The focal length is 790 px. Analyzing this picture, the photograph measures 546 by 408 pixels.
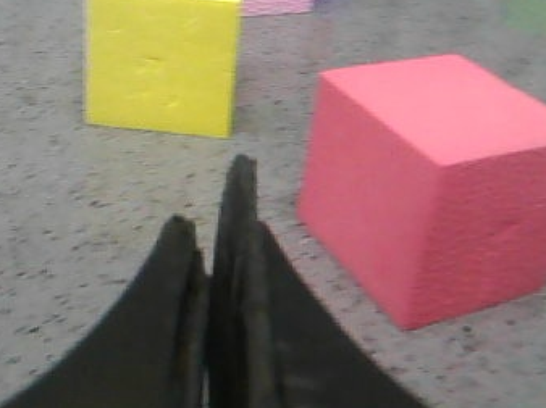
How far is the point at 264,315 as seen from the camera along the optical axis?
0.093 metres

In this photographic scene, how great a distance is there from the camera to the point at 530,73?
43.2 centimetres

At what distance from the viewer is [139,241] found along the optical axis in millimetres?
264

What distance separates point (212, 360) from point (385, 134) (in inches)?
5.15

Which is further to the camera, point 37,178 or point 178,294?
point 37,178

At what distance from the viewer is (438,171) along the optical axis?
0.217 m

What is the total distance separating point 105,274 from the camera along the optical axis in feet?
0.816

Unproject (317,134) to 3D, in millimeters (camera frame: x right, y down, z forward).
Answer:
(15, -23, 264)

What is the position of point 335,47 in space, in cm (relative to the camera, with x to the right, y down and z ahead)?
(3.4, -8.5, 42.7)

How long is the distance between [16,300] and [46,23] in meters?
0.215

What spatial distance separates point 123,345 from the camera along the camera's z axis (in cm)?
8.4

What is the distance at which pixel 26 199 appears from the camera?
0.275 metres

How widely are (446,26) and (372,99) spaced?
0.848 feet

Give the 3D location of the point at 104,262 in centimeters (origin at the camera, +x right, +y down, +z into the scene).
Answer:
(-5.4, 1.8, 25.4)

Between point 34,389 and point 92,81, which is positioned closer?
point 34,389

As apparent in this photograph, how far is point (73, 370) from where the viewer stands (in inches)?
3.08

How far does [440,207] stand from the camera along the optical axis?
0.224 metres

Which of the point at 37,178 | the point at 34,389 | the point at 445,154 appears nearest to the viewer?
the point at 34,389

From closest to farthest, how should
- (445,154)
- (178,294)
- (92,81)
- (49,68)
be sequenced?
(178,294), (445,154), (92,81), (49,68)

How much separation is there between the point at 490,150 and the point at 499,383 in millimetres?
65

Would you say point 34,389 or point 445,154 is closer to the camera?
point 34,389

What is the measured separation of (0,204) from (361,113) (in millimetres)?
127
